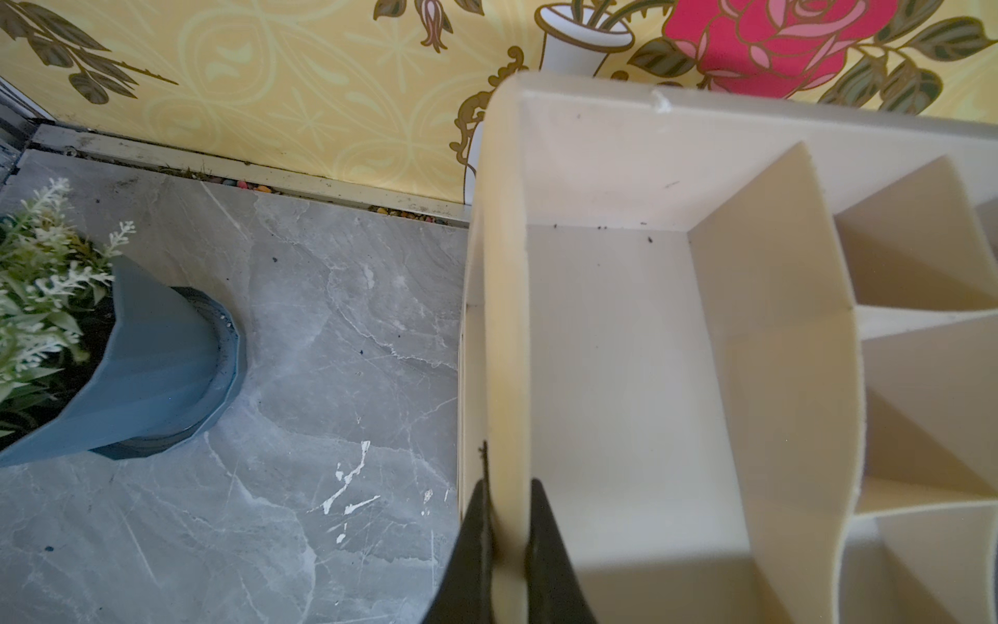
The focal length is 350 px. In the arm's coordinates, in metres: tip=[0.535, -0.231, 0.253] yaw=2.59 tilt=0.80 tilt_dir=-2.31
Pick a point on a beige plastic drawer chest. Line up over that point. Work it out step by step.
Beige plastic drawer chest: pixel (504, 324)
Going straight down, the gripper lands at: (502, 499)
Error right in the image ≈ -0.004 m
Error up in the image ≈ 0.040 m
Image right, in the arm's axes = (cos(yaw), sin(yaw)) = (cos(2.59), sin(2.59)) = (-0.852, 0.524)
Image up, in the arm's axes = (-sin(yaw), cos(yaw)) = (-0.524, -0.852)
Move = error right · image right + error up · image up = -0.004 · (-0.852, 0.524) + 0.040 · (-0.524, -0.852) = (-0.018, -0.036) m
Target = tip + move = (0.535, -0.231) + (-0.018, -0.036) = (0.517, -0.267) m
Length of the move = √((-0.018)² + (-0.036)²) = 0.040 m
Already lined up (within 0.02 m)? 0.040 ≥ 0.02, so no
